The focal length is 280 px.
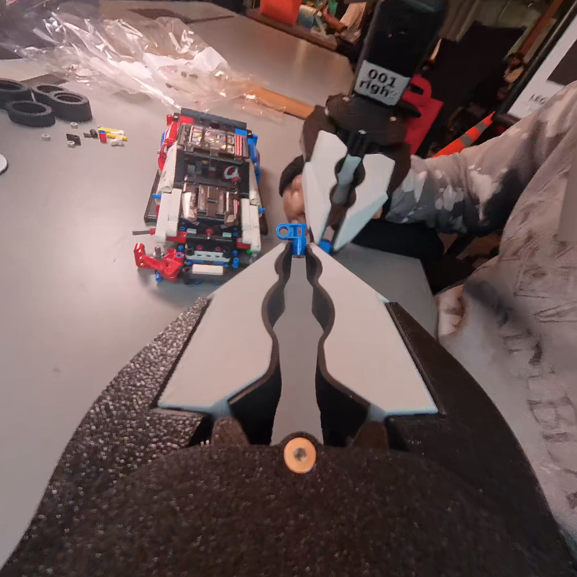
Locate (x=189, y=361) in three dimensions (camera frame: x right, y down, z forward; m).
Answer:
(-0.026, 0.019, 0.076)

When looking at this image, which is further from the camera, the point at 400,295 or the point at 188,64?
the point at 188,64

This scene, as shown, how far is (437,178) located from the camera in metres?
0.365

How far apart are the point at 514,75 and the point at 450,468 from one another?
4889 mm

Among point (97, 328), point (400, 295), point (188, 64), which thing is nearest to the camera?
point (97, 328)

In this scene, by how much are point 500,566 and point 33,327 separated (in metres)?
0.260

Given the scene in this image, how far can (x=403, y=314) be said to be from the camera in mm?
89

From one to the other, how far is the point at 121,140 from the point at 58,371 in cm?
31.8

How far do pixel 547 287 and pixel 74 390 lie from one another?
1.134 ft

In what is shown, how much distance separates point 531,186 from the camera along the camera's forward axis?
0.266 metres

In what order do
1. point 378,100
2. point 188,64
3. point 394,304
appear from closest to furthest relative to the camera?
1. point 394,304
2. point 378,100
3. point 188,64

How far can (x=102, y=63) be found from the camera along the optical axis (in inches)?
17.51

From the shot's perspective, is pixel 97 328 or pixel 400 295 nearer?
pixel 97 328

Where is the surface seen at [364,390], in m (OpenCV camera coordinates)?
(0.019, 0.024, 0.068)

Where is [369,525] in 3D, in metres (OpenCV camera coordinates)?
(0.013, 0.037, 0.045)

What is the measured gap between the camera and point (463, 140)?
2056 mm

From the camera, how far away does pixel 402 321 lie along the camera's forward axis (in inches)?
3.41

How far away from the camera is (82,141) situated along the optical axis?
353 millimetres

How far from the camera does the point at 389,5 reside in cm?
16.7

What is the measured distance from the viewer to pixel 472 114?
285.5 centimetres

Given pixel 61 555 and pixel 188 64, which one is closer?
pixel 61 555

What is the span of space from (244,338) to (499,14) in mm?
6949
